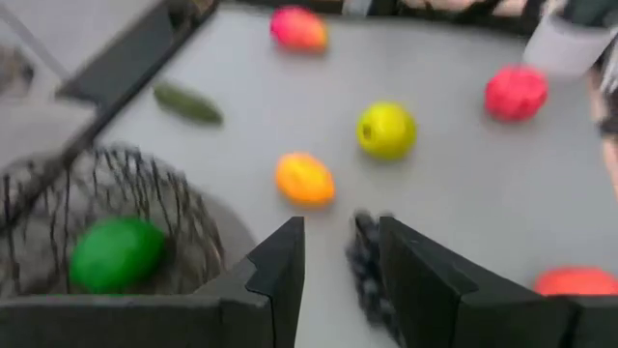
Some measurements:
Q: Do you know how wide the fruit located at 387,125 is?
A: 6.9 cm.
